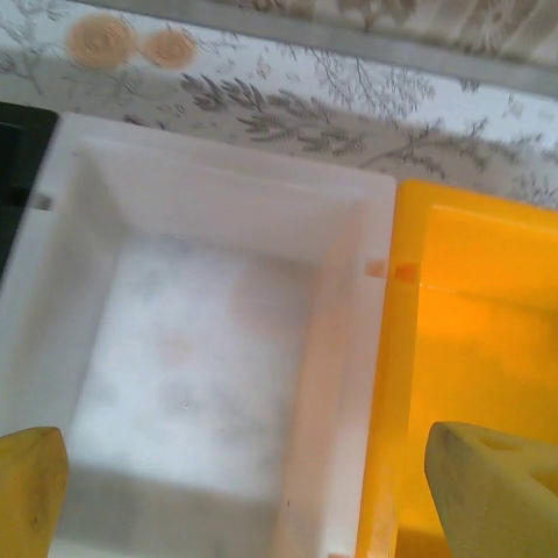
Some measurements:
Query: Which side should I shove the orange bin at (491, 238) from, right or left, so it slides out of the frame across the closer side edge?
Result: left
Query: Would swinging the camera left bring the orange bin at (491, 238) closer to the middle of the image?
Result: no
